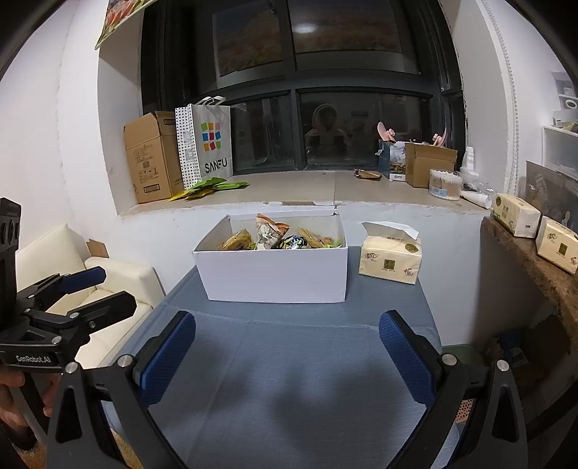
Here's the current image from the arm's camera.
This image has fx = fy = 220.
(1) Can you estimate how far the spot at pixel (282, 402) is from the small box at (426, 162) (centimetres)?
Solution: They're about 78.7 cm apart.
(2) I'd like the distance from the camera to the spot at pixel (225, 298). [centimetres]
Solution: The spot at pixel (225, 298) sits about 44.4 cm away.
(3) Along the viewing direction, how far away is the tissue pack at (390, 258) (centimetres)?
Solution: Estimated at 42.5 cm.
(4) Check whether the distance from the camera to the cardboard carton at (152, 159) exceeds 200 cm.
Solution: nope
(5) Let me know the depth of the small box at (426, 162). [centimetres]
Solution: The small box at (426, 162) sits about 60.6 cm away.
(6) For this image, determine the depth of the SANFU bag at (206, 144). [centimetres]
Solution: Depth: 89.9 cm.
(7) In this image, which is closer: the spot at pixel (291, 123) or the spot at pixel (282, 402)?
Solution: The spot at pixel (282, 402) is nearer.
